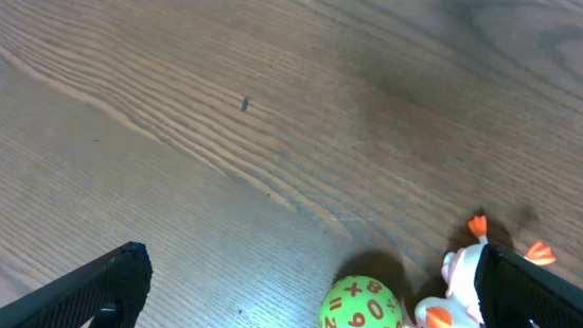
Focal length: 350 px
lateral move to align with the green ball at (359, 308): right by 3.9 cm
vertical error from the gripper's centerline to the green ball at (359, 308), wrist view: down by 14.8 cm
remaining gripper advance to the green ball at (359, 308): 10.1 cm
